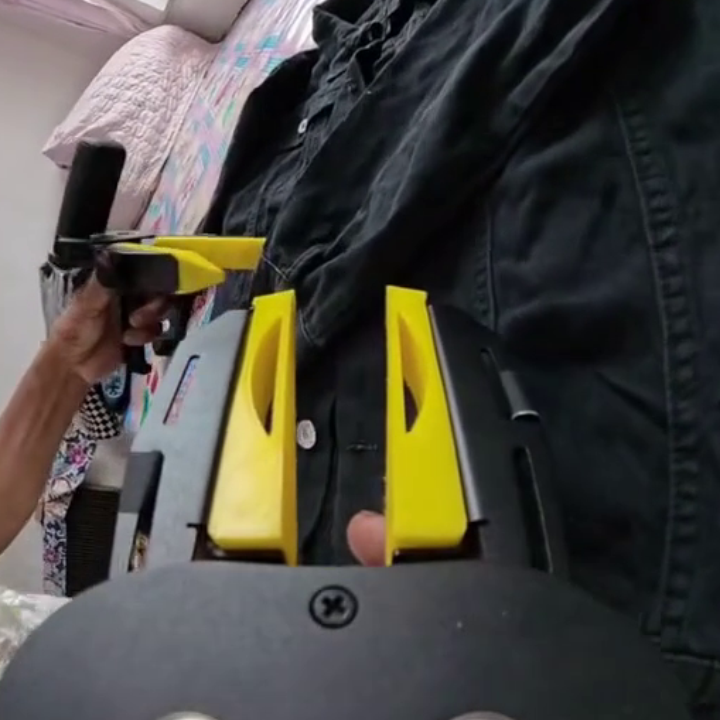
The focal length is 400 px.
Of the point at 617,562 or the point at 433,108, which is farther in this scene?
the point at 433,108

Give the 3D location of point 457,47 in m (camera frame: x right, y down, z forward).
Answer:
(0.078, -0.233, 0.242)

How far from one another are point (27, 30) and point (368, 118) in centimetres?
287.7

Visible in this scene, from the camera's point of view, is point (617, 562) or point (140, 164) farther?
point (140, 164)

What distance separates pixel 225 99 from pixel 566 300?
120.6cm

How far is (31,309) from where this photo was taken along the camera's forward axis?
1.784m

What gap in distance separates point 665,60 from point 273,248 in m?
0.315

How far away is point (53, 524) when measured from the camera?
1883mm

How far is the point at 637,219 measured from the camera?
0.150 metres

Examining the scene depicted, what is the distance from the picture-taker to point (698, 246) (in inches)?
5.03

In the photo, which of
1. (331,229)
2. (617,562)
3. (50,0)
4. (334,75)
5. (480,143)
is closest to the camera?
(617,562)

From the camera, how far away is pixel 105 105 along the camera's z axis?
4.973 ft

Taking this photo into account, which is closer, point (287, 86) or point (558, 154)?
point (558, 154)

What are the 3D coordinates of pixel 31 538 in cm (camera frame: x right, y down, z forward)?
(-203.8, 120.1, 190.8)

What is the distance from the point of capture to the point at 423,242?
238mm

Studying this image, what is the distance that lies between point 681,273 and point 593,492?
101mm

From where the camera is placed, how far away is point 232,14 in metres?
1.623

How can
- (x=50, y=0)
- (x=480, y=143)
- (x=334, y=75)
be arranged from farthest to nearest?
(x=50, y=0), (x=334, y=75), (x=480, y=143)

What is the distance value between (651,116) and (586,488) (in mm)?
173

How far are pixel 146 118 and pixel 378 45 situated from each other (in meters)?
1.921

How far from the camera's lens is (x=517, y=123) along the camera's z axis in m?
0.194

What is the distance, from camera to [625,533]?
0.464ft

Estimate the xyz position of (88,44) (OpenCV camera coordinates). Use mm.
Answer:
(-1688, -1898, 1632)
